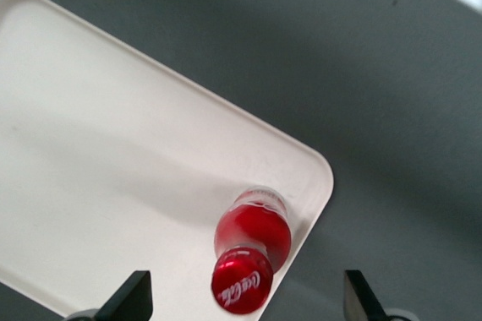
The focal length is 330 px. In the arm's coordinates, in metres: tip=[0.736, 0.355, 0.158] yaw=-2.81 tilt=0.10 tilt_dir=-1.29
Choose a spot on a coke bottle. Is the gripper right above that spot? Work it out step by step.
Coke bottle: at (249, 253)
Going straight down, the gripper lands at: (244, 275)
Offset right in the picture ≈ 0.002 m
Offset up in the picture ≈ 0.009 m
Picture right, in the arm's axes = (cos(yaw), sin(yaw)) = (cos(-2.81), sin(-2.81)) = (-0.946, -0.326)
Picture up, in the arm's axes = (-sin(yaw), cos(yaw)) = (0.326, -0.946)
Move = offset right · picture right + offset up · picture up = 0.002 · (-0.946, -0.326) + 0.009 · (0.326, -0.946) = (0.001, -0.009) m
Target = tip + move = (0.736, 0.355) + (0.001, -0.009) = (0.737, 0.346) m
Distance to move = √(0.001² + (-0.009)²) = 0.009 m
Lined up (within 0.02 m)? 0.009 < 0.02, so yes
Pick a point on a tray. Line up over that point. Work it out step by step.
Tray: at (91, 148)
Going straight down, the gripper lands at: (244, 275)
Offset right in the picture ≈ -0.164 m
Offset up in the picture ≈ 0.068 m
Picture right, in the arm's axes = (cos(yaw), sin(yaw)) = (cos(-2.81), sin(-2.81)) = (-0.946, -0.326)
Picture up, in the arm's axes = (-sin(yaw), cos(yaw)) = (0.326, -0.946)
Move = offset right · picture right + offset up · picture up = -0.164 · (-0.946, -0.326) + 0.068 · (0.326, -0.946) = (0.177, -0.011) m
Target = tip + move = (0.736, 0.355) + (0.177, -0.011) = (0.913, 0.344) m
Distance to move = √(0.177² + (-0.011)²) = 0.177 m
Already lined up (within 0.02 m)? 0.177 ≥ 0.02, so no
